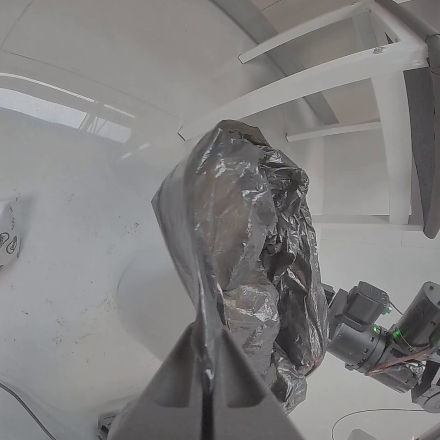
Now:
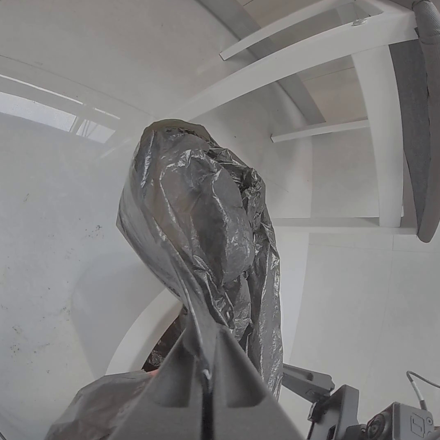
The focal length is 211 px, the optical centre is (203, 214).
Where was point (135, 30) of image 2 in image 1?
[162, 36]
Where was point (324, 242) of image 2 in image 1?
[336, 237]
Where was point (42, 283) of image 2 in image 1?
[85, 277]
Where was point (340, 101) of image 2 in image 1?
[352, 101]
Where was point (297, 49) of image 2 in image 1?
[324, 70]
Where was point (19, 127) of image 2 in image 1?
[61, 131]
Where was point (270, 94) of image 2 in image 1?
hidden
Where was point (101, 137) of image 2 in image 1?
[137, 141]
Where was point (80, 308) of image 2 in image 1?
[119, 299]
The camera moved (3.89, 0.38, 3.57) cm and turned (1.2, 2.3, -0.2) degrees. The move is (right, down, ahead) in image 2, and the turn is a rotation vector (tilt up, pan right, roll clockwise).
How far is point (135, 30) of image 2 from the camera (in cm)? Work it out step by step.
In image 1: (162, 36)
Lens distortion: too large to triangulate
Depth by eye ≈ 34.9 cm
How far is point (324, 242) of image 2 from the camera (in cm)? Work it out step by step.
In image 1: (336, 237)
Lens distortion: too large to triangulate
Depth by eye ≈ 92.5 cm
